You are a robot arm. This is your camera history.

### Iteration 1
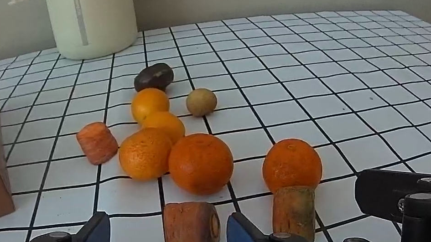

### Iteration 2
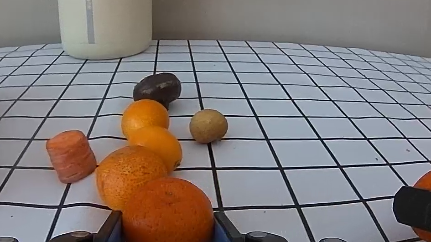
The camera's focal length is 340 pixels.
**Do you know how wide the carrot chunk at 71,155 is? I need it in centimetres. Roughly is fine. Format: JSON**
{"estimate_cm": 3}

